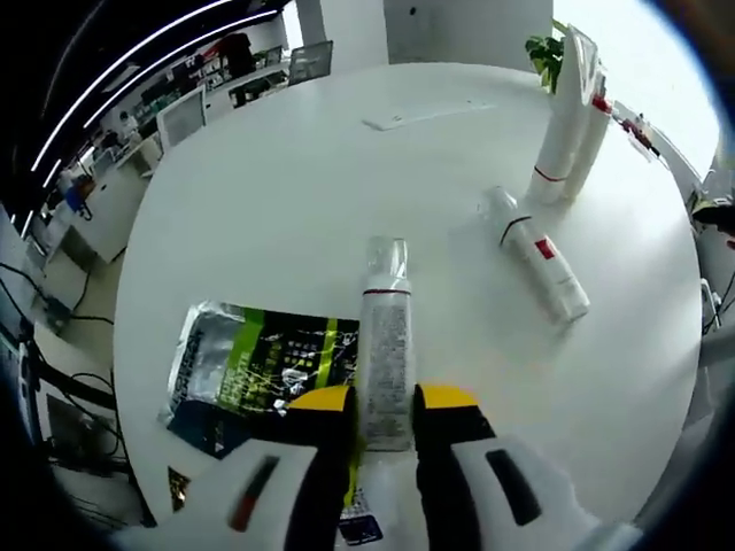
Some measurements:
Could you estimate the x, y, z coordinates of the red label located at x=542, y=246 relative to the camera? I'd like them in m, and the axes are x right, y down, z forward. (0.117, -0.020, 0.135)
What is the camera-relative position of the white tube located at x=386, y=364, in m, with the axes x right, y down, z forward? (0.007, 0.041, 0.108)
